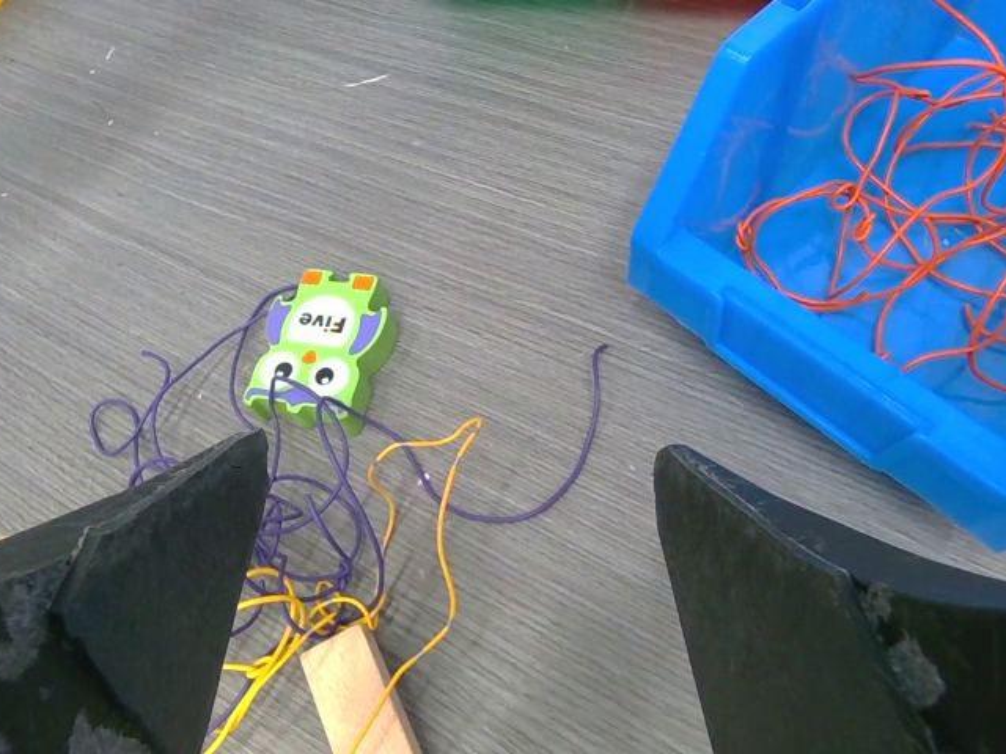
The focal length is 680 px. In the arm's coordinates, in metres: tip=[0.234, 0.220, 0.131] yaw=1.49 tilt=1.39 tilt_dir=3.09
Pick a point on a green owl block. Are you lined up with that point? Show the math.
Green owl block: pixel (330, 325)
Where the gripper would land if lowered vertically: (518, 577)
Offset right in the picture ≈ -0.076 m
Offset up in the picture ≈ 0.103 m
Picture right, in the arm's axes = (cos(yaw), sin(yaw)) = (cos(1.49), sin(1.49)) = (0.081, 0.997)
Picture up, in the arm's axes = (-sin(yaw), cos(yaw)) = (-0.997, 0.081)
Move = offset right × picture right + offset up × picture up = -0.076 × (0.081, 0.997) + 0.103 × (-0.997, 0.081) = (-0.109, -0.067) m
Goal = tip + move = (0.234, 0.220) + (-0.109, -0.067) = (0.125, 0.153) m
Distance to move = √((-0.109)² + (-0.067)²) = 0.128 m
Lined up (within 0.02 m)? 0.128 ≥ 0.02, so no
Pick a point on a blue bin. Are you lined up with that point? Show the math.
Blue bin: pixel (983, 448)
Where the gripper would land if lowered vertically: (518, 577)
Offset right in the picture ≈ 0.140 m
Offset up in the picture ≈ 0.018 m
Picture right, in the arm's axes = (cos(yaw), sin(yaw)) = (cos(1.49), sin(1.49)) = (0.081, 0.997)
Picture up, in the arm's axes = (-sin(yaw), cos(yaw)) = (-0.997, 0.081)
Move = offset right × picture right + offset up × picture up = 0.140 × (0.081, 0.997) + 0.018 × (-0.997, 0.081) = (-0.007, 0.141) m
Goal = tip + move = (0.234, 0.220) + (-0.007, 0.141) = (0.227, 0.361) m
Distance to move = √((-0.007)² + 0.141²) = 0.141 m
Lined up (within 0.02 m)? 0.141 ≥ 0.02, so no
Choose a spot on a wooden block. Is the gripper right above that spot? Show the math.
Wooden block: pixel (343, 666)
Where the gripper would land if lowered vertically: (518, 577)
Offset right in the picture ≈ -0.060 m
Offset up in the picture ≈ -0.032 m
Picture right, in the arm's axes = (cos(yaw), sin(yaw)) = (cos(1.49), sin(1.49)) = (0.081, 0.997)
Picture up, in the arm's axes = (-sin(yaw), cos(yaw)) = (-0.997, 0.081)
Move = offset right × picture right + offset up × picture up = -0.060 × (0.081, 0.997) + (-0.032) × (-0.997, 0.081) = (0.027, -0.062) m
Goal = tip + move = (0.234, 0.220) + (0.027, -0.062) = (0.261, 0.158) m
Distance to move = √(0.027² + (-0.062)²) = 0.068 m
Lined up (within 0.02 m)? 0.068 ≥ 0.02, so no
